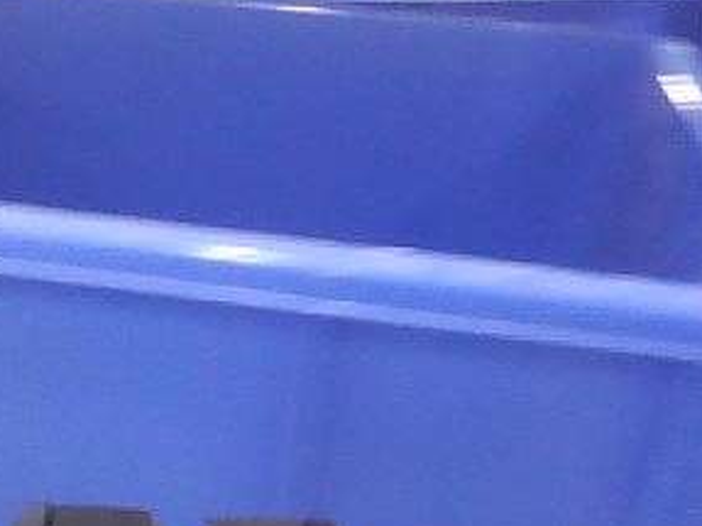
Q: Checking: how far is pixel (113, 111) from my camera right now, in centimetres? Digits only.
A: 66.6
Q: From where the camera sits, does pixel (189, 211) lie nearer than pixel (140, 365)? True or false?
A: false
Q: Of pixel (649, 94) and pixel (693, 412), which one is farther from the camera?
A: pixel (649, 94)
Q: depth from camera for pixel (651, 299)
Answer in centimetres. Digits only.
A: 33.9
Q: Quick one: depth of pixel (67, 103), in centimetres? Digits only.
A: 66.6
